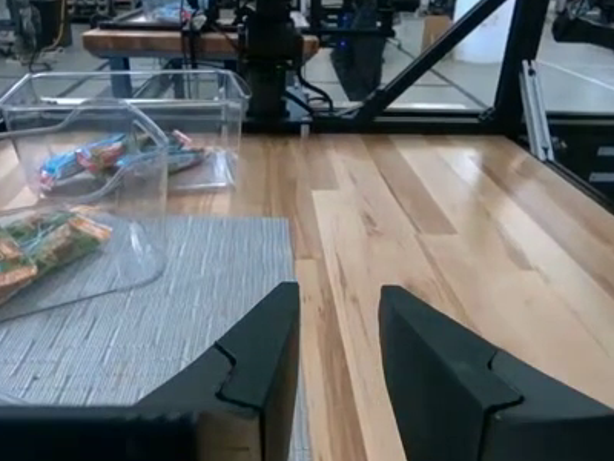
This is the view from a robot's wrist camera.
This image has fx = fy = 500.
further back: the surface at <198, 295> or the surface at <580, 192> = surface at <580, 192>
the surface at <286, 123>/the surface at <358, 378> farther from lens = surface at <286, 123>
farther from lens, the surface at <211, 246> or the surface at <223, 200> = surface at <223, 200>
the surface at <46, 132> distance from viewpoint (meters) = 0.473
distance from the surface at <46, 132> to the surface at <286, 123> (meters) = 0.349
